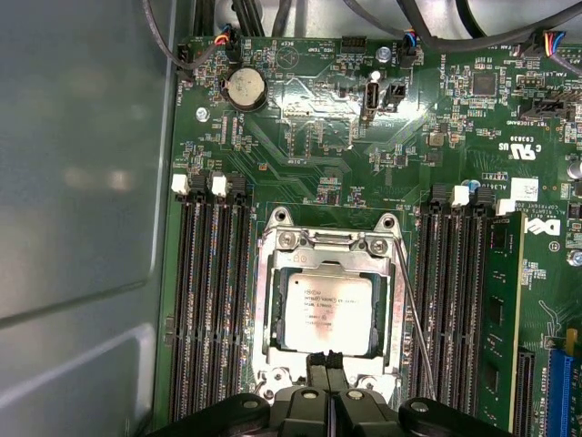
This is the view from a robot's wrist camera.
depth margin the motherboard at (x=309, y=137) over pixel (x=31, y=146):
3.3 inches
pixel (x=226, y=212) to pixel (x=24, y=124) depth separation:
3.3 inches
pixel (x=411, y=423) vs pixel (x=551, y=112) nearer:
pixel (x=411, y=423)
line length the motherboard at (x=309, y=137) to pixel (x=411, y=210):
2.6 inches
